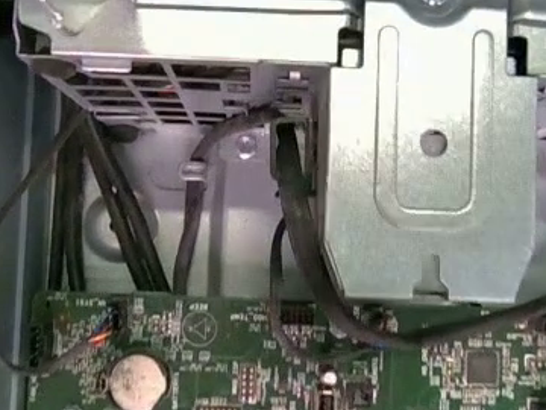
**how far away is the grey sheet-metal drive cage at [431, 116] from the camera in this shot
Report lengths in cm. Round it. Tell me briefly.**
Looks like 14 centimeters.

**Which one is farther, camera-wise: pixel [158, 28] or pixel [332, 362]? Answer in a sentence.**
Pixel [332, 362] is the farther one.

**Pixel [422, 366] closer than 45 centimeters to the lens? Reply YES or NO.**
YES.

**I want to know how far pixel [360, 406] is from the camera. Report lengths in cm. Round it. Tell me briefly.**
Maybe 22 centimeters.

